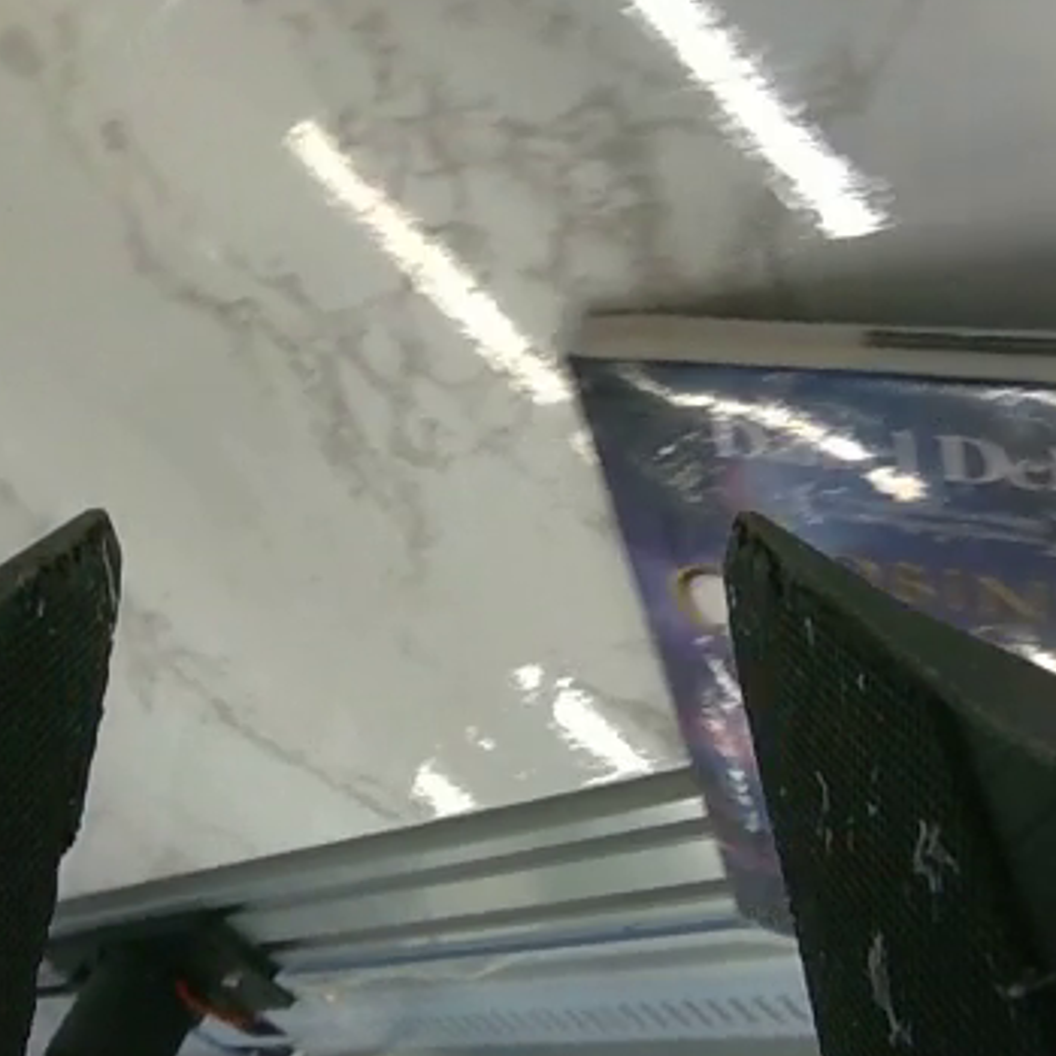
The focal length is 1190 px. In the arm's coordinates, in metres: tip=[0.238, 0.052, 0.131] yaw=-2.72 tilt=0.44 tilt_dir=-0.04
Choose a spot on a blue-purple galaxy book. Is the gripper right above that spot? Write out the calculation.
Blue-purple galaxy book: pixel (1042, 585)
Where the gripper would land: (657, 120)
Gap right in the image ≈ 0.093 m
Gap up in the image ≈ -0.066 m
Image right, in the arm's axes = (cos(yaw), sin(yaw)) = (cos(-2.72), sin(-2.72)) = (-0.912, -0.409)
Image up, in the arm's axes = (-sin(yaw), cos(yaw)) = (0.409, -0.912)
Move = gap right · image right + gap up · image up = 0.093 · (-0.912, -0.409) + (-0.066) · (0.409, -0.912) = (-0.112, 0.022) m
New position = tip + move = (0.238, 0.052) + (-0.112, 0.022) = (0.126, 0.074) m
Length of the move = √((-0.112)² + 0.022²) = 0.114 m
Lined up (within 0.02 m)? 0.114 ≥ 0.02, so no
